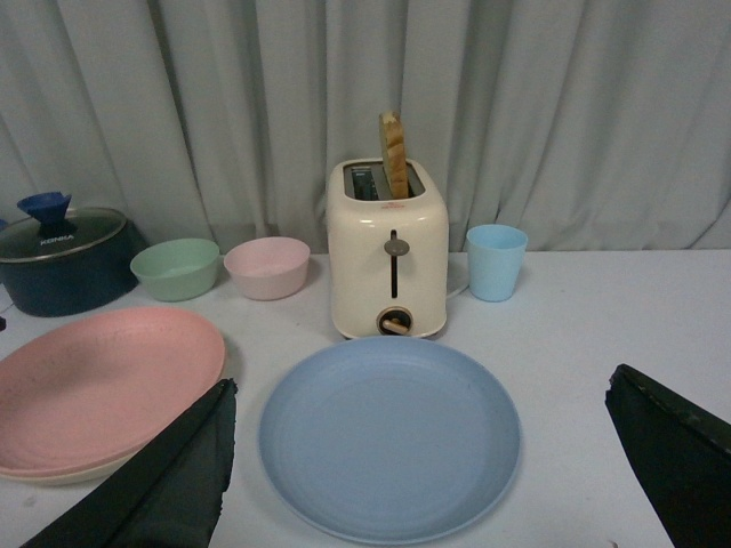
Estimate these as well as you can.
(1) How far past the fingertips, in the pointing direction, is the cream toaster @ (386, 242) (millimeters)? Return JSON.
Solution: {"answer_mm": 328}
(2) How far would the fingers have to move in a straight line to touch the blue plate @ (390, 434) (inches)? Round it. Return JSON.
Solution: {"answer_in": 13}
